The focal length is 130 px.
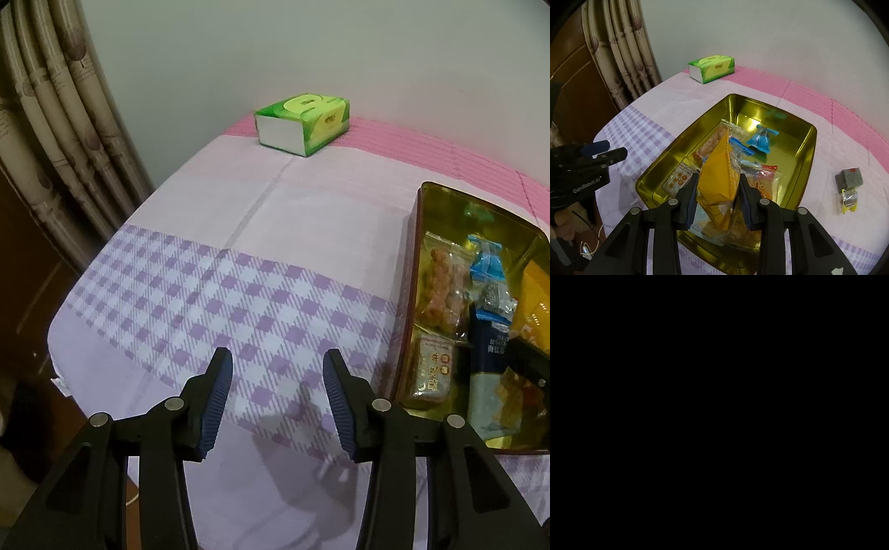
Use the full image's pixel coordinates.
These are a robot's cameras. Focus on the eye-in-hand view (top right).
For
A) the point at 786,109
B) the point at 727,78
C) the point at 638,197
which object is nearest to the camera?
the point at 638,197

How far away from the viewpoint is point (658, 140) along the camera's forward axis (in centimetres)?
26.0

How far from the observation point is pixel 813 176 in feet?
0.588

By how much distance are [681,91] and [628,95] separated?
741mm

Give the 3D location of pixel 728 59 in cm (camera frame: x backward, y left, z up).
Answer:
(-38.8, -3.2, 29.4)

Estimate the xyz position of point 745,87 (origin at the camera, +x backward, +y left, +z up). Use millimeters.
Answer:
(-362, -78, 166)

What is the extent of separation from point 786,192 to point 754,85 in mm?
323

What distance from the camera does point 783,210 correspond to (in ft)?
0.229

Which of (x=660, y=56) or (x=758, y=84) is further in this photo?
(x=660, y=56)

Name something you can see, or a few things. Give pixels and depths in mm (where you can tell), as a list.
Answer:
- green tissue box (712, 67): 376 mm
- blue wrapped candy (762, 139): 218 mm
- small yellow wrapped sweet (849, 199)
- gold tin tray (807, 148): 198 mm
- curtain (624, 55): 570 mm
- grey block (849, 178)

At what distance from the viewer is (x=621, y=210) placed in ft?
0.551

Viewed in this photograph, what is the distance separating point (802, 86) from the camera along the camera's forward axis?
0.358 m

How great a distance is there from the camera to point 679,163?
0.207 m

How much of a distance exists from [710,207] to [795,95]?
39.0 centimetres

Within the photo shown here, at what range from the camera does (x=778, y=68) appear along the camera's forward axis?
381 mm

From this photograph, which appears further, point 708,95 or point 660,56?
point 660,56

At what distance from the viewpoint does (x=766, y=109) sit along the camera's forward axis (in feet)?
0.773

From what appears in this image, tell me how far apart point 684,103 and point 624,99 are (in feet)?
2.569
